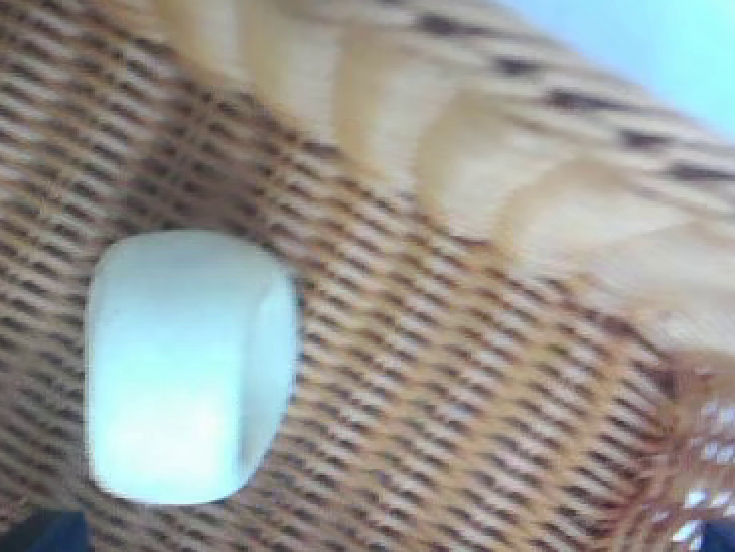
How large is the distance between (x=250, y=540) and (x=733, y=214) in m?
0.148

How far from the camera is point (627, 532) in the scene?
0.259 m

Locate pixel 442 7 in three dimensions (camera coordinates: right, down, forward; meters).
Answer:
(0.012, -0.043, 0.169)

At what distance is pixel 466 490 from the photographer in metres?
0.259

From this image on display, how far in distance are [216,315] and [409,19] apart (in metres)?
0.072

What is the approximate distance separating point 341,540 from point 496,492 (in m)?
0.041

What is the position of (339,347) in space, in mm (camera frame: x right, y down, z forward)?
(-7, 18, 254)

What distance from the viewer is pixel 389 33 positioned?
0.173 metres

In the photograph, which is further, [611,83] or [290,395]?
[290,395]

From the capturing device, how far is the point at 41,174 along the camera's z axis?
9.70 inches

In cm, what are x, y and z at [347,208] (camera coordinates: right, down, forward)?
(-0.5, -1.6, 24.9)

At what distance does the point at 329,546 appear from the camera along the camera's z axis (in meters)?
0.261

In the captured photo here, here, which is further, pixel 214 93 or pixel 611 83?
pixel 214 93

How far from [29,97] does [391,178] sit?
0.086 metres

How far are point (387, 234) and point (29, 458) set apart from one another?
104 millimetres

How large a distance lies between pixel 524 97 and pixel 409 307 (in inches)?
3.56

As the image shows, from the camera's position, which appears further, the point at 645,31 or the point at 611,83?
the point at 645,31

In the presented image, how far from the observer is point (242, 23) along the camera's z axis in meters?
0.205

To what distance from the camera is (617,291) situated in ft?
0.769

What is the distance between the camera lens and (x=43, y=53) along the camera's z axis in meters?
0.243

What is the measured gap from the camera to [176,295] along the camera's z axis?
20.8cm
